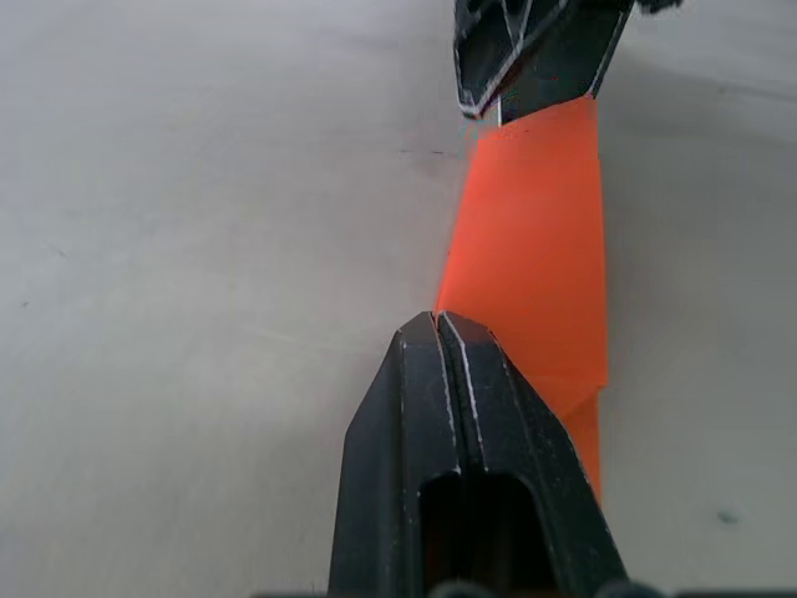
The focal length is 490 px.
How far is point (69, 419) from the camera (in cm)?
11.0
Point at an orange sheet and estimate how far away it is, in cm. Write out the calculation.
Location: (524, 274)
Endpoints: (438, 300), (604, 296)
Apparent size = sqrt((604 - 438)^2 + (300 - 296)^2) = 166 px
Physical size: about 3.6 cm
Depth = focal length * physical size / apparent size = 490 * 3.6 / 166 = 10.6 cm
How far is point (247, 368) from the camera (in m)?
0.12
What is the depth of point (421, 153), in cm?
17.5
